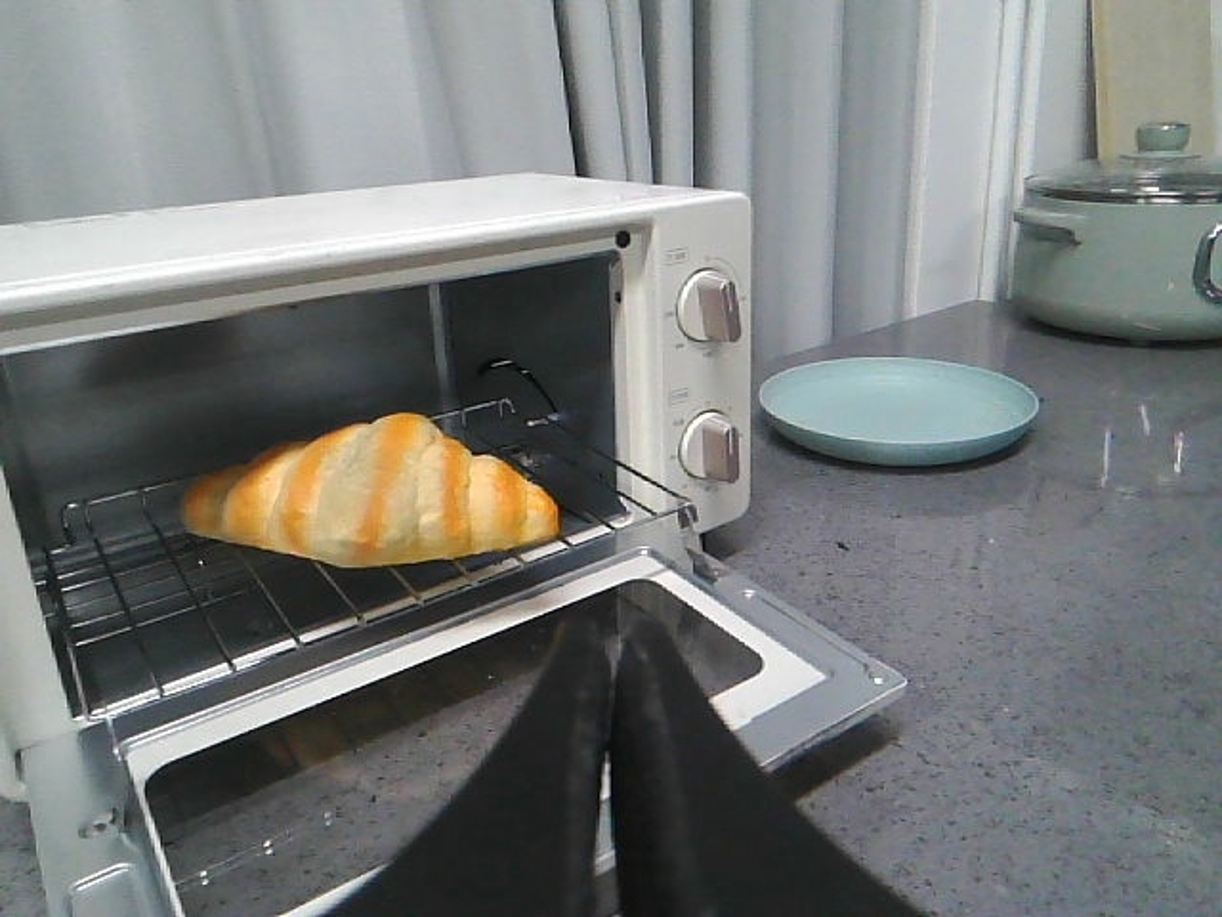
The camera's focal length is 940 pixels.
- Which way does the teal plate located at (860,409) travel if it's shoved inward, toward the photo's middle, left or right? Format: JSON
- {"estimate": "left"}
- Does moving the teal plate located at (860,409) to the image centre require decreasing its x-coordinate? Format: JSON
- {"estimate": "yes"}
